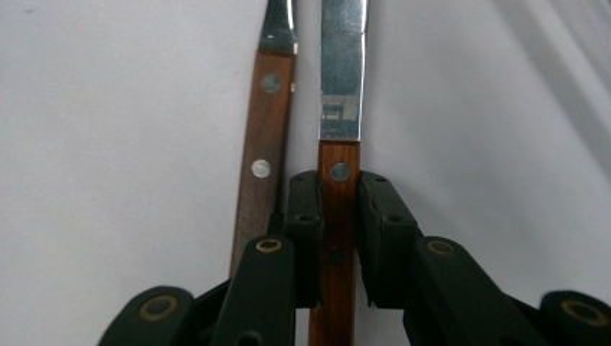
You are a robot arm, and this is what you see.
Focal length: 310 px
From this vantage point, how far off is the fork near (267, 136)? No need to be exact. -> 0.10m
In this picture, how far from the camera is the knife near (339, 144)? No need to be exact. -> 0.09m
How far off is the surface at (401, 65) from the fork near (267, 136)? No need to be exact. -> 0.05m
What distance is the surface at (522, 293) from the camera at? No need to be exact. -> 0.11m
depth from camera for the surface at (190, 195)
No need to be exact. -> 0.11m
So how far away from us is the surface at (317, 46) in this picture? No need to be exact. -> 0.10m
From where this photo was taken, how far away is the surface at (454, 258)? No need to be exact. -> 0.06m
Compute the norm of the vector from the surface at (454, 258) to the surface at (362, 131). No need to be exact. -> 0.05m
